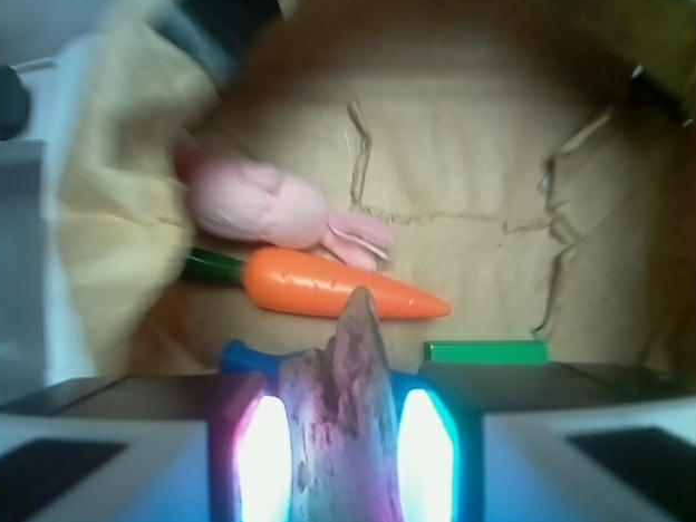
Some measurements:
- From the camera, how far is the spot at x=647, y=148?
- 20.0 cm.
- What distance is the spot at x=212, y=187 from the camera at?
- 16.9 cm.
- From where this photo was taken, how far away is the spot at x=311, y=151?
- 19.7 cm.
